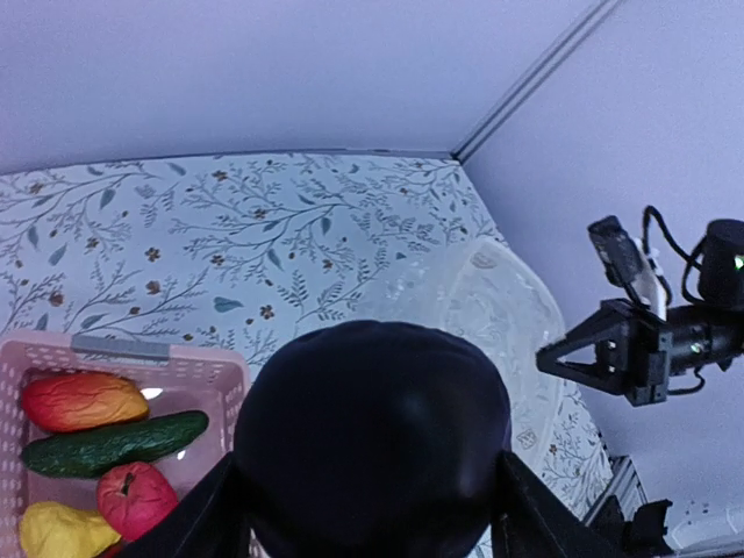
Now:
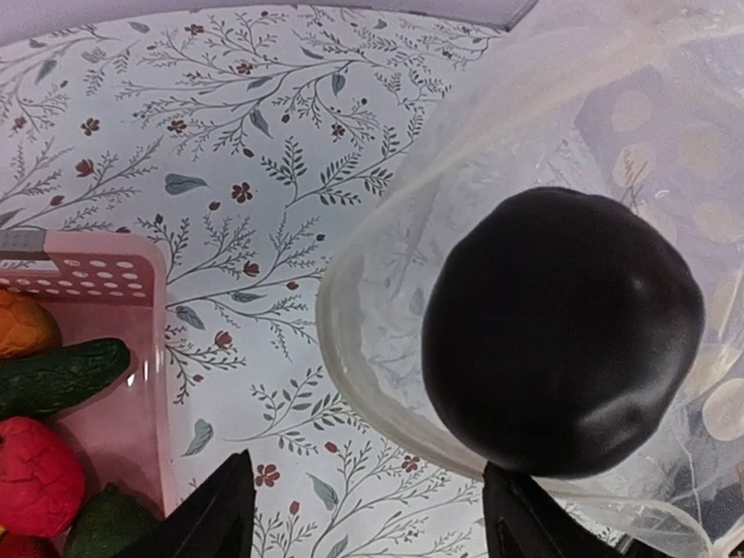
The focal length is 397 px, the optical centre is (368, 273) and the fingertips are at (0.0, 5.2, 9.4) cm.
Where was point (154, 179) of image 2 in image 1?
[205, 300]
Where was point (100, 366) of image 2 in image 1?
[192, 429]
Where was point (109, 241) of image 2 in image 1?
[212, 352]
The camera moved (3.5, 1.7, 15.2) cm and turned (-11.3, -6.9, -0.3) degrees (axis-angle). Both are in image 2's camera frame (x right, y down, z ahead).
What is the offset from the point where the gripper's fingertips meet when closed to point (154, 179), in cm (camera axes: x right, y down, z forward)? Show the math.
In image 1: (205, 300)
Lens distortion: too large to triangulate
Estimated depth ≈ 25.7 cm
Right of the camera ≈ -15.7 cm
Down from the camera ≈ -6.9 cm
Offset = (right, down, depth) - fingertips = (-15.7, -6.9, 25.7) - (0.0, 5.2, 9.4) = (-15.7, -12.1, 16.3) cm
Between the fingers? no
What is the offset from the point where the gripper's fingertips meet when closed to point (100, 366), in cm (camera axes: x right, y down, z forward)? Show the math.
In image 1: (192, 429)
Lens distortion: too large to triangulate
Estimated depth ≈ 18.1 cm
Right of the camera ≈ -14.8 cm
Down from the camera ≈ 5.1 cm
Offset = (right, down, depth) - fingertips = (-14.8, 5.1, 18.1) - (0.0, 5.2, 9.4) = (-14.8, -0.1, 8.7) cm
Between the fingers? no
